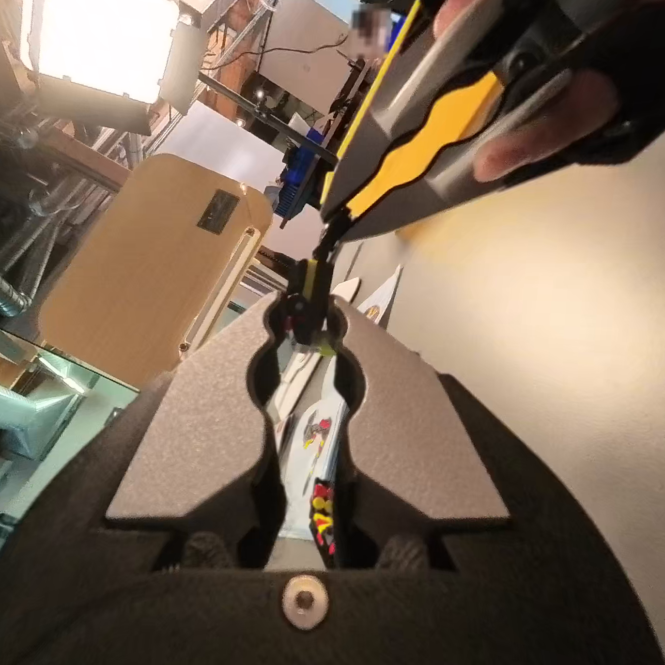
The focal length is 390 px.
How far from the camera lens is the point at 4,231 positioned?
122.39 inches

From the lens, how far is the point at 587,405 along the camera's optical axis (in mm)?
141

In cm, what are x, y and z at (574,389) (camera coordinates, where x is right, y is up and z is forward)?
(8.9, -2.1, 15.0)

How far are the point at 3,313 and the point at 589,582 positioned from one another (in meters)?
4.032

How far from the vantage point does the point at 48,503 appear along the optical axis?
6.3cm

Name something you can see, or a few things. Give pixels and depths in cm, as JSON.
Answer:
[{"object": "bright light panel", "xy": [97, 38], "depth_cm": 74.1}, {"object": "grey table", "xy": [575, 324], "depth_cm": 16.6}, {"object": "booklet", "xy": [313, 435], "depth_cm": 34.7}]

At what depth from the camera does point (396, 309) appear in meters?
0.360

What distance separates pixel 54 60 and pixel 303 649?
101.1cm

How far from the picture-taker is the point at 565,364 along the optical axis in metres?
0.159

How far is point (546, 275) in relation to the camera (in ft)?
0.647

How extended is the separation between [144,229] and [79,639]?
61.5cm

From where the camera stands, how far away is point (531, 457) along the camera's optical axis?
7.6cm

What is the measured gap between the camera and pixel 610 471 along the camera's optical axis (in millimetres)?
124

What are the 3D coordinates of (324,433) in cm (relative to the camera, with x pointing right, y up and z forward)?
(-0.8, -8.5, 32.4)
